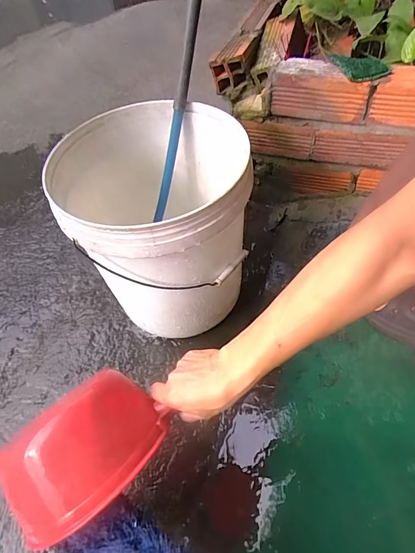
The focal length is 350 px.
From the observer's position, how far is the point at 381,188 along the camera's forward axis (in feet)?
1.291

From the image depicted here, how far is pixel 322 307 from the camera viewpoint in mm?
323

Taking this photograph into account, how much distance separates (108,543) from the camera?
0.376m

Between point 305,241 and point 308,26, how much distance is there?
0.472m

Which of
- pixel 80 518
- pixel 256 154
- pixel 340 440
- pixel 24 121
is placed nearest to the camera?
pixel 80 518

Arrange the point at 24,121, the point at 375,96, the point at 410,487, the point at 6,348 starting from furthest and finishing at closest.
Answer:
the point at 24,121 → the point at 6,348 → the point at 375,96 → the point at 410,487

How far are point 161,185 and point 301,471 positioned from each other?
21.81 inches

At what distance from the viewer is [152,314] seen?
61.5cm

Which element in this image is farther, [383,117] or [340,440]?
[383,117]

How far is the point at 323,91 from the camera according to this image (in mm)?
650

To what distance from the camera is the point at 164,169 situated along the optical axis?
680 millimetres

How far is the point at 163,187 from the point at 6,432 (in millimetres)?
539

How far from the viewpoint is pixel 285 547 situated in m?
0.460

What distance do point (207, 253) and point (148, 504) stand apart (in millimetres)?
402

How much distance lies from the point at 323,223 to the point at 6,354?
734 millimetres

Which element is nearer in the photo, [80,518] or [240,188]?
[80,518]

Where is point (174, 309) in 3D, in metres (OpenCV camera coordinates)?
(-0.056, 0.056, 0.598)

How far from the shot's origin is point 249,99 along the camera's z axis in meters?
0.765

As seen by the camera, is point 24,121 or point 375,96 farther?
point 24,121

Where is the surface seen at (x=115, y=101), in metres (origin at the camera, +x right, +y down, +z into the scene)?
(-0.321, -0.613, 1.224)

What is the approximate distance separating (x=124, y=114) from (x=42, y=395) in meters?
0.535

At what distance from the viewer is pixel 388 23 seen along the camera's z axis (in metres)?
0.681

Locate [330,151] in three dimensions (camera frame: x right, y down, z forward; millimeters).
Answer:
(261, -265, 744)
